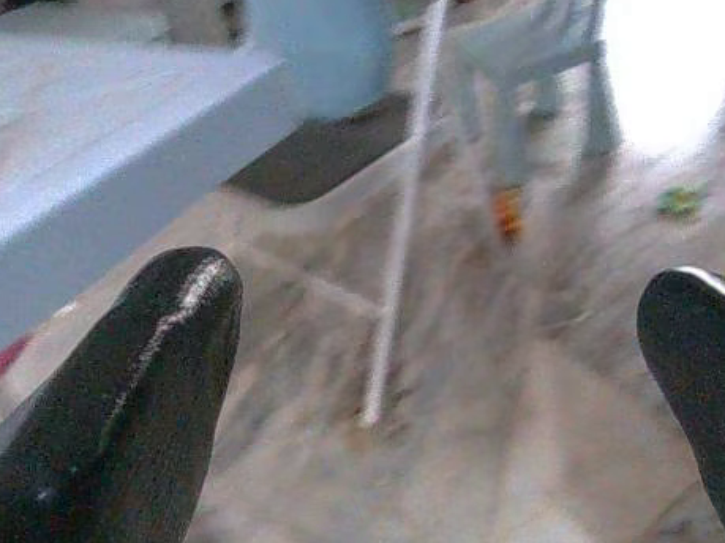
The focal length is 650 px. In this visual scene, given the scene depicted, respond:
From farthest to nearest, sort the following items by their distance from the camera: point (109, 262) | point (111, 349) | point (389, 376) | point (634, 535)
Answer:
point (389, 376), point (634, 535), point (109, 262), point (111, 349)

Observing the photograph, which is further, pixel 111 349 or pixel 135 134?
pixel 135 134

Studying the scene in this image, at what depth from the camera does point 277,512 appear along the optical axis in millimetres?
950

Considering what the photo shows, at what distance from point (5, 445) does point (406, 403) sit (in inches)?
38.99

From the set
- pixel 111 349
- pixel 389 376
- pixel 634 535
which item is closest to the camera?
pixel 111 349

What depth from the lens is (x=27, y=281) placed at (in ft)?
1.029

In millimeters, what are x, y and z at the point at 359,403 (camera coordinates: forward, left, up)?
(1055, 4, -216)

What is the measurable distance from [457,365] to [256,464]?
1.173 ft

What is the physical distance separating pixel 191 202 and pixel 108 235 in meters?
0.054

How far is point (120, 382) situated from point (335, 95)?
898 millimetres

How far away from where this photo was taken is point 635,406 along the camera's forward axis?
0.918 meters

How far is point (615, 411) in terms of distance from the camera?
92.1cm

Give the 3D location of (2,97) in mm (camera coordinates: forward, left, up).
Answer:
(445, 247, 120)

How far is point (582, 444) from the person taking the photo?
2.951 ft

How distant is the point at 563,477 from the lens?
0.873 meters

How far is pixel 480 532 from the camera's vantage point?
33.66 inches

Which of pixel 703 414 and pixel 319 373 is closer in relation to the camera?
pixel 703 414

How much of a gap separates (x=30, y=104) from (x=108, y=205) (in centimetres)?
14.2

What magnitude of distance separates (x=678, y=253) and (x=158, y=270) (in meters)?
1.198

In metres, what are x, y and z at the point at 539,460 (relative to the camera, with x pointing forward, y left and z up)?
(0.900, -0.253, -0.270)

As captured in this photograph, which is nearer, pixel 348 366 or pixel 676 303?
pixel 676 303

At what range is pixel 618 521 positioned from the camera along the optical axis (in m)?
0.818

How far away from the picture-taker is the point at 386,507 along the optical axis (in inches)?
35.89
